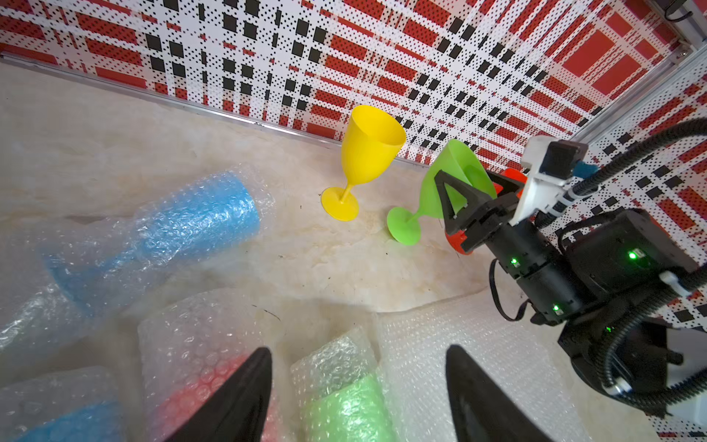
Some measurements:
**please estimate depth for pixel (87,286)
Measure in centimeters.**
20.8 cm

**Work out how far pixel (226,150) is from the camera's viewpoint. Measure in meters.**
0.427 m

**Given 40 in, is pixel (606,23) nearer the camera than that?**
Yes

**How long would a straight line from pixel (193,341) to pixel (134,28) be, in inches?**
18.4 in

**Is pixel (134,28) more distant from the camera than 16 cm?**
Yes

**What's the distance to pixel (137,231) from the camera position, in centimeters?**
23.9 cm

